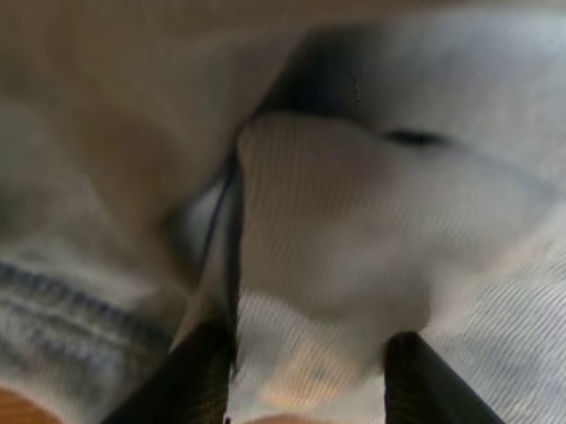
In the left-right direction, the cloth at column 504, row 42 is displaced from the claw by 0.027 m right.
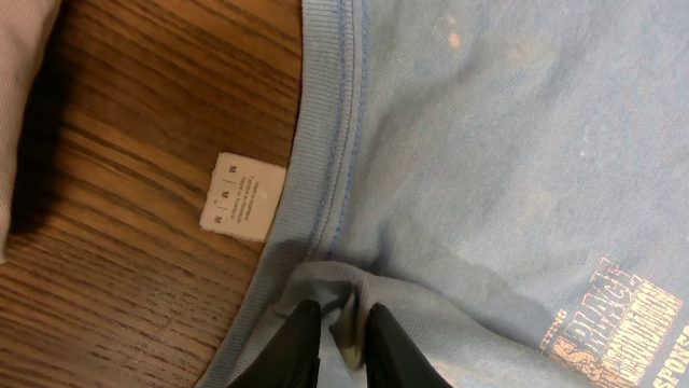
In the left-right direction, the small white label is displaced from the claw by 0.032 m left.
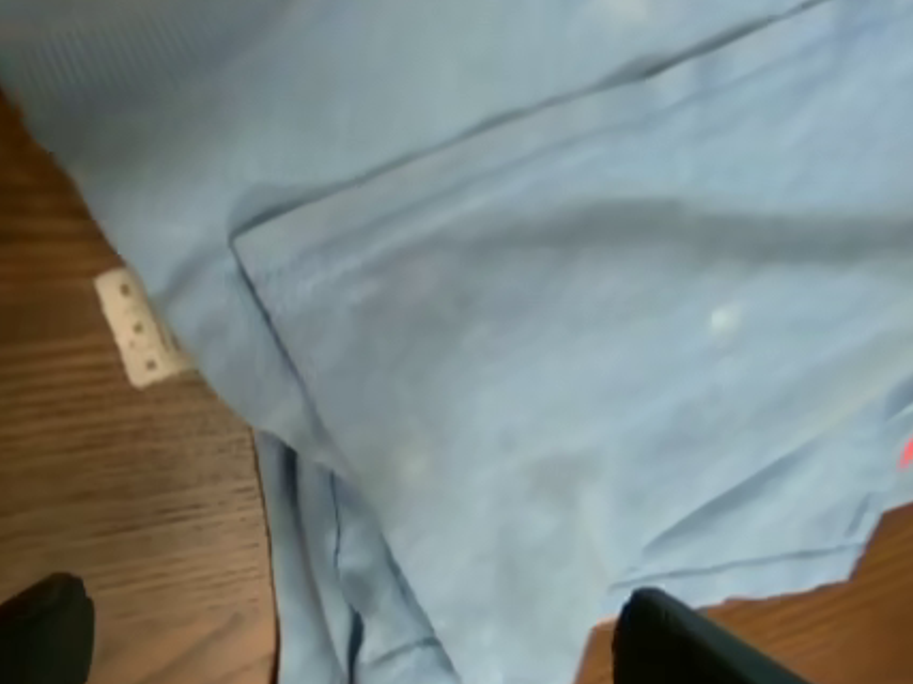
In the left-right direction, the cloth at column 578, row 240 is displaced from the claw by 0.050 m right.
